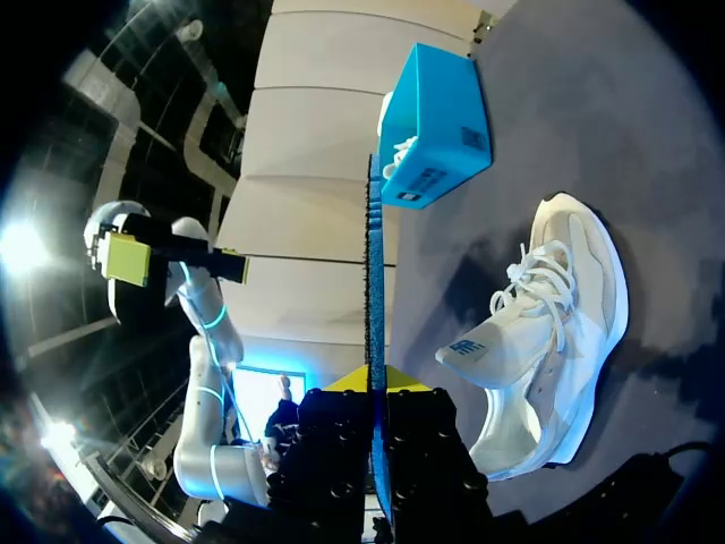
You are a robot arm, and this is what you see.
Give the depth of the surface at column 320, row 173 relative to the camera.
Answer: 176.8 cm or so.
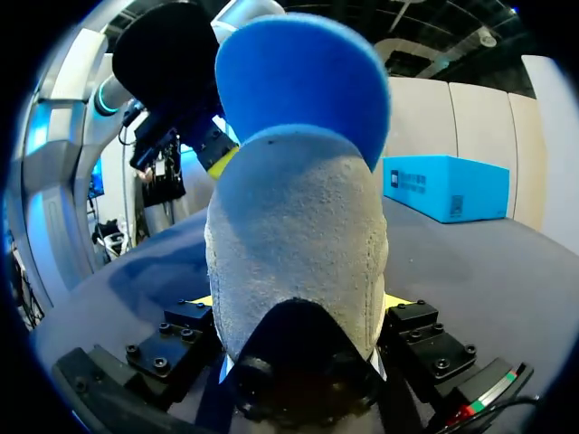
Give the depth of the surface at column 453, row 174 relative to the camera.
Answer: 28.7 cm or so.
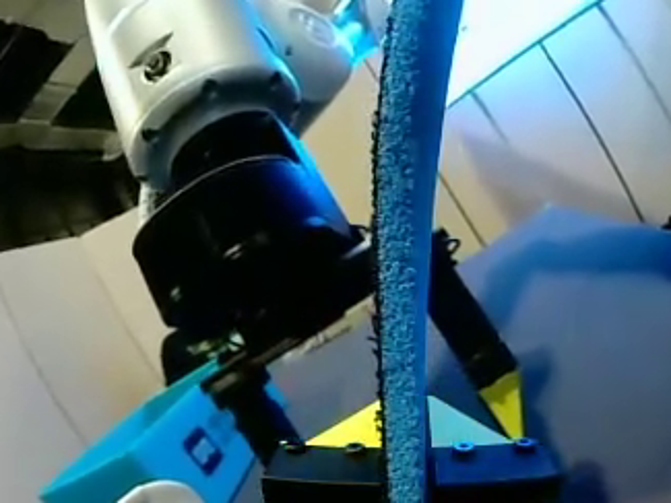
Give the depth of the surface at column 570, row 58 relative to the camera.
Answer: 178.2 cm or so.
